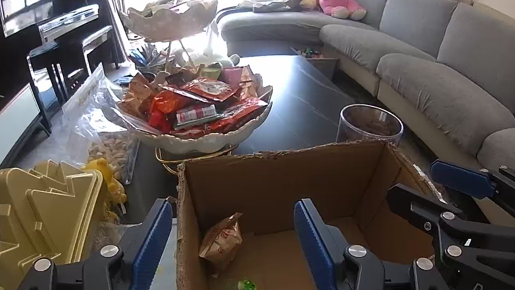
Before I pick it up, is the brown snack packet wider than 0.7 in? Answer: yes
